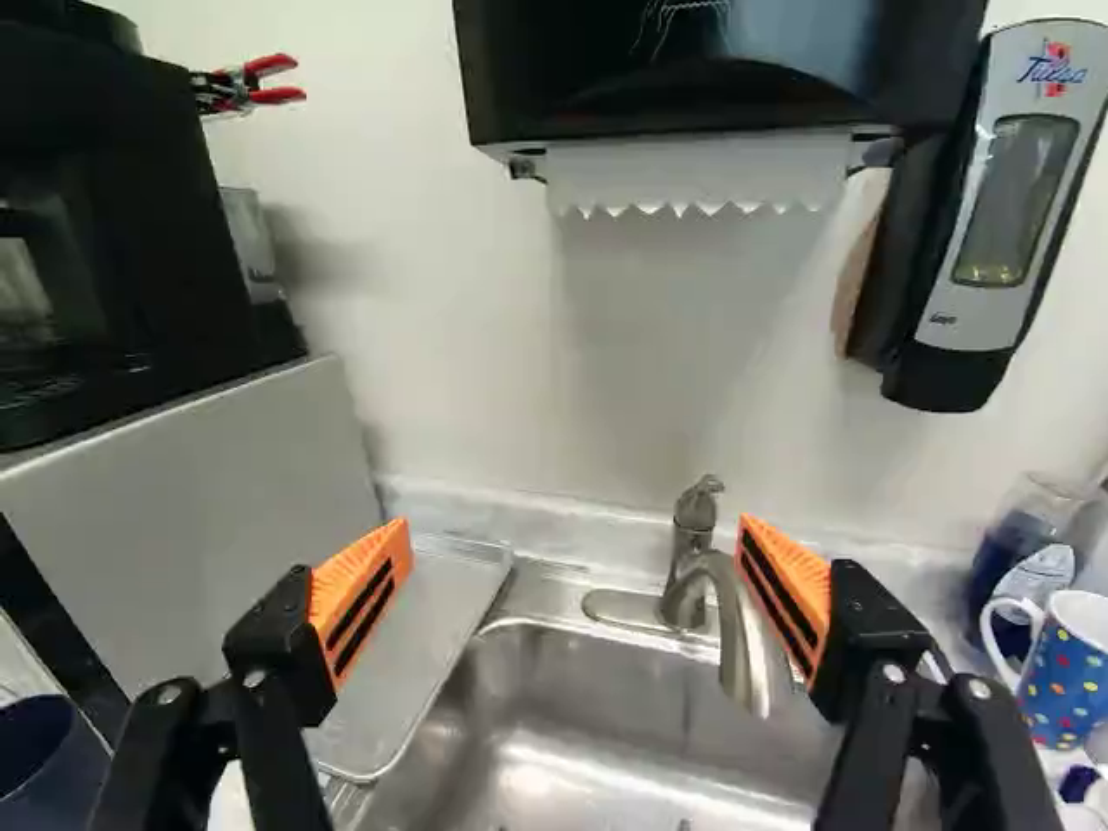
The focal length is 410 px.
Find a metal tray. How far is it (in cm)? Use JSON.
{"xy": [440, 606], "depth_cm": 57.1}
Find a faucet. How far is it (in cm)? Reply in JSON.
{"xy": [736, 674], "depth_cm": 28.9}
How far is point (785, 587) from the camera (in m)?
0.139
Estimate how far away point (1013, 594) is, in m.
0.419
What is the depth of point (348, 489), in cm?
59.7
